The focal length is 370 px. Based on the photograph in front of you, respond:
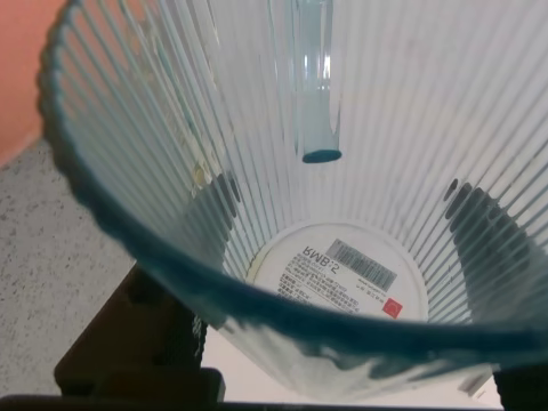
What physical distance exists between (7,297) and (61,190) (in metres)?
0.070

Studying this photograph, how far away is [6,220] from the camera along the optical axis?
21.3cm

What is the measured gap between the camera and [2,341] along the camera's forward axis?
24.6 cm

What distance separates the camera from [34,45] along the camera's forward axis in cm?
11.2

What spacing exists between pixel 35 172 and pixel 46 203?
0.082ft

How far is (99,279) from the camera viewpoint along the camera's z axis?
1.125 feet

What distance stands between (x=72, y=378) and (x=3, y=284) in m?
0.205

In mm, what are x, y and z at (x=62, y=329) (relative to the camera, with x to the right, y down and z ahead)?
(-169, 99, 310)

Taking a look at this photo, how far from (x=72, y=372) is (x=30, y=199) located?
0.192 metres

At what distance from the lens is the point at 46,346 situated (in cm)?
29.7

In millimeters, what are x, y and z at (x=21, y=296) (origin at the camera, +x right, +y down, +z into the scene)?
(-159, 58, 248)

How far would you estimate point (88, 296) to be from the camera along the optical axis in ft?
1.095

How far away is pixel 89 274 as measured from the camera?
323 millimetres

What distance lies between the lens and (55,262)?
26.9cm

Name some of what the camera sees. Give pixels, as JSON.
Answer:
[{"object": "cup", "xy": [403, 171]}]
